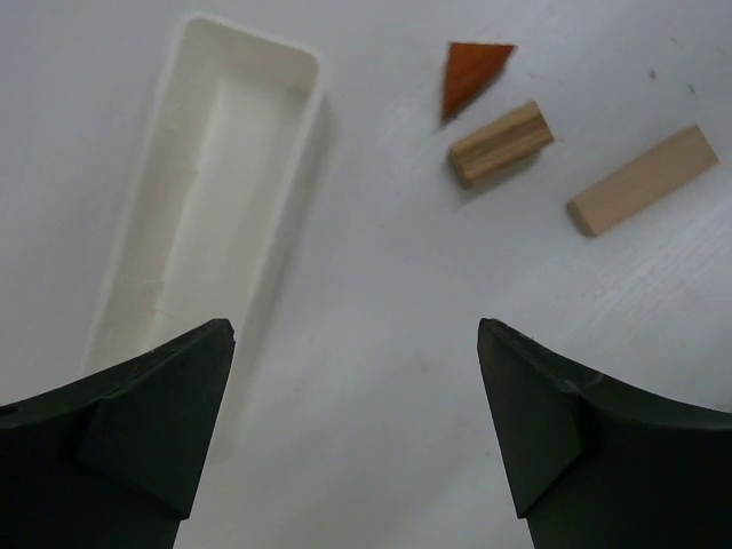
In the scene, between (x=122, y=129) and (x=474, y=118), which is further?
(x=122, y=129)

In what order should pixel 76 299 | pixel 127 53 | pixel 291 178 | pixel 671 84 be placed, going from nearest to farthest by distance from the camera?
pixel 291 178 < pixel 671 84 < pixel 127 53 < pixel 76 299

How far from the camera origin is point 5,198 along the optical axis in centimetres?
34.9

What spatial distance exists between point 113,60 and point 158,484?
0.343m

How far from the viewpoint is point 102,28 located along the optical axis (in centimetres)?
32.9

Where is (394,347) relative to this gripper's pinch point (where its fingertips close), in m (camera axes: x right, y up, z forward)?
(0.024, -0.032, 0.179)

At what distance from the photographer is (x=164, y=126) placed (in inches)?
10.80

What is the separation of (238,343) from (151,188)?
12.2 cm

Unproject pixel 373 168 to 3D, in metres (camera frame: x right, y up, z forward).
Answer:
(0.003, 0.080, 0.318)

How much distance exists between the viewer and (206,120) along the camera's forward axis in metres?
0.317

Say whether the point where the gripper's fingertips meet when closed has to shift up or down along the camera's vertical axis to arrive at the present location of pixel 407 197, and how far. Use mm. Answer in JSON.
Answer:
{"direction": "up", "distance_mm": 75}

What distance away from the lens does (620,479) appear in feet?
0.214

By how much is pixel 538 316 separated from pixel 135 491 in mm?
281

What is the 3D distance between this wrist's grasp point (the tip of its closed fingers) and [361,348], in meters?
0.184

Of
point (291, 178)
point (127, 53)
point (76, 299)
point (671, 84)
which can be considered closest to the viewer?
point (291, 178)

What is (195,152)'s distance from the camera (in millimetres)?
317

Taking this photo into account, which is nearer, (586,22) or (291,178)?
(291,178)

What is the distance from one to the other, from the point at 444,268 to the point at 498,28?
167 millimetres

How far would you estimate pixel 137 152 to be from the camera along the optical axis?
0.335m

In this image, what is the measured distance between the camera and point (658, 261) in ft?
0.997

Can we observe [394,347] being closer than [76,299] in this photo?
Yes

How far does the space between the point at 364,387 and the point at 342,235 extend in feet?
0.372

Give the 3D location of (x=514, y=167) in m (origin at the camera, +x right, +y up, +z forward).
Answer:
(0.100, 0.078, 0.308)

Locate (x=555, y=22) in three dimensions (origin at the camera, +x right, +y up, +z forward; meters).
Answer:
(0.125, 0.173, 0.297)

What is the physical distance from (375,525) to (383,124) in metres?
0.300

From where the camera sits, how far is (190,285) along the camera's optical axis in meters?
0.337

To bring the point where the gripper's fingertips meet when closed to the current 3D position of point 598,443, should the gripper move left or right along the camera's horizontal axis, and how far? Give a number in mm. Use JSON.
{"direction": "right", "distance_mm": 43}
